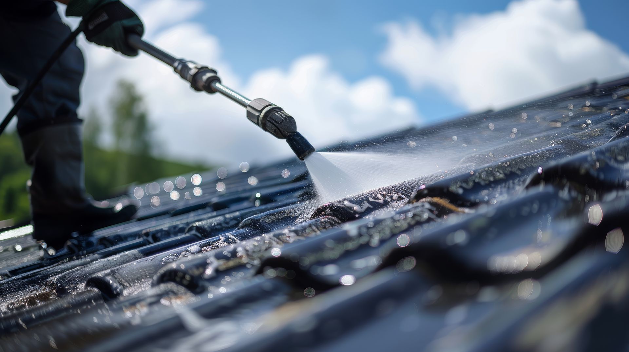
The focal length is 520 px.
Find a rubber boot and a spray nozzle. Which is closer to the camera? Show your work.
Rubber boot: at (63, 187), depth ≈ 133.8 cm
Spray nozzle: at (278, 125), depth ≈ 110.7 cm
Comparison: 110.7 < 133.8
Closer to the camera: spray nozzle
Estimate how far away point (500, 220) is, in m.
0.52
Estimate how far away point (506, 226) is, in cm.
51.6
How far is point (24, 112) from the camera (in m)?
1.31
